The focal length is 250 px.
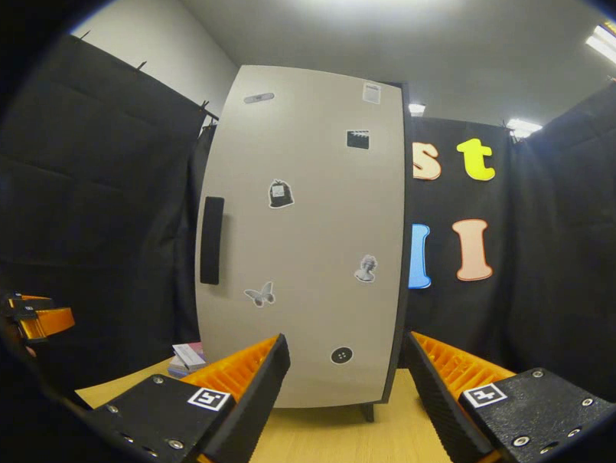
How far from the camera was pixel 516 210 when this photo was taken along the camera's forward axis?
239 mm

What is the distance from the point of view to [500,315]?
227mm

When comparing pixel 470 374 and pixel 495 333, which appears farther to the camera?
pixel 495 333

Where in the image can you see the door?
(305, 251)

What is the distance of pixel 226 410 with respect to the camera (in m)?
0.05

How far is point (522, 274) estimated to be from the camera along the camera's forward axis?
21.3 centimetres

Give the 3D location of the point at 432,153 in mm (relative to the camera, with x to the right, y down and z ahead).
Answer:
(163, -121, 294)

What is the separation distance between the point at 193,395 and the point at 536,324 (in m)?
0.32

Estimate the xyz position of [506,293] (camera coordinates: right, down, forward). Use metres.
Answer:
(0.239, 0.082, 0.229)

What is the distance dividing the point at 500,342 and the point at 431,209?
0.21m

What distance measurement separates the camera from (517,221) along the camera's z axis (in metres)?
0.24

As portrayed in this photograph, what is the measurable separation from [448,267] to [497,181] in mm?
152

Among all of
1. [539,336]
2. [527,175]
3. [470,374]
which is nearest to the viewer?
[470,374]

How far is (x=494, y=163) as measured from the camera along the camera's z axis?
0.27 meters

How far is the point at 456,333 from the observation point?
243mm

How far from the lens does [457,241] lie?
0.26 m

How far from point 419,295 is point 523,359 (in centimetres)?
17.0
